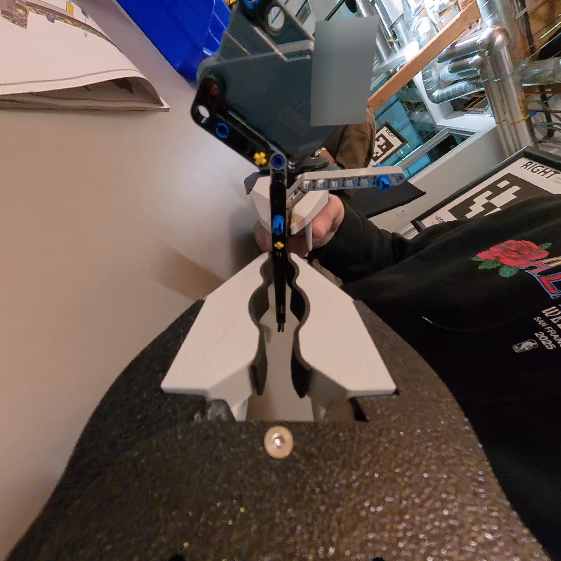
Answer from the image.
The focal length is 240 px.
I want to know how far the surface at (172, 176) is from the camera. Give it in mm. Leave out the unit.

216

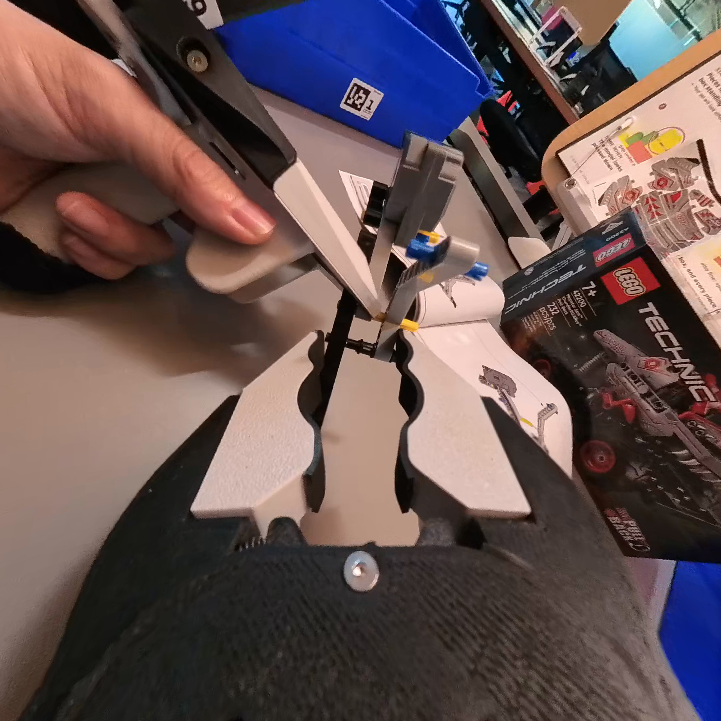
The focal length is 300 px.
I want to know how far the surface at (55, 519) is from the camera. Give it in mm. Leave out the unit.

112

